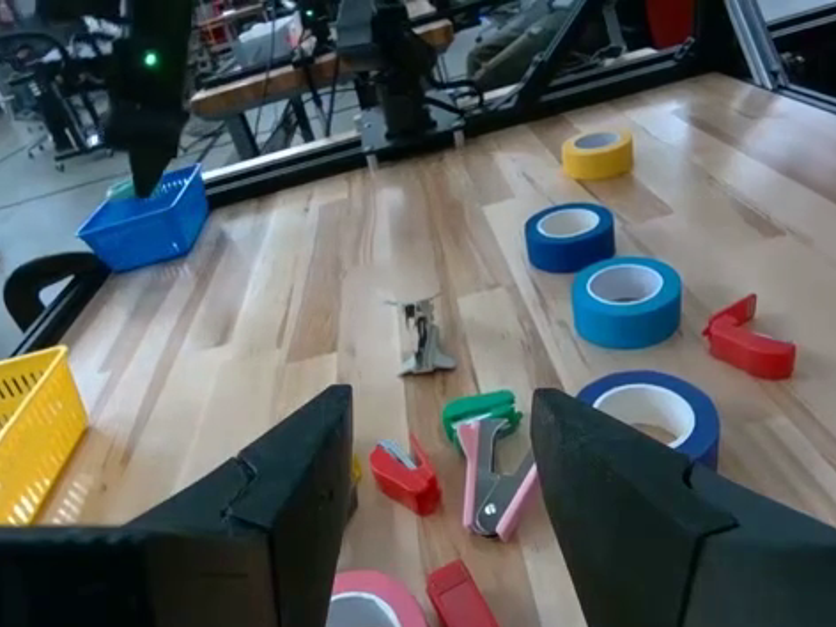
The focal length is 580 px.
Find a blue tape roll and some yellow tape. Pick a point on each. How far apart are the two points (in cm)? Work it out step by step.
Blue tape roll: at (647, 397), depth ≈ 26.6 cm
Yellow tape: at (596, 151), depth ≈ 50.8 cm
Offset across the image ≈ 19.7 cm
Depth offset = 50.8 - 26.6 = 24.2 cm
Distance = √(offset across the image² + depth offset²) = √(19.7² + 24.2²) = 31.2 cm
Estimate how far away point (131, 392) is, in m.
0.424
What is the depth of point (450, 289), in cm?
42.8
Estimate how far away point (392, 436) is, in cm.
31.8
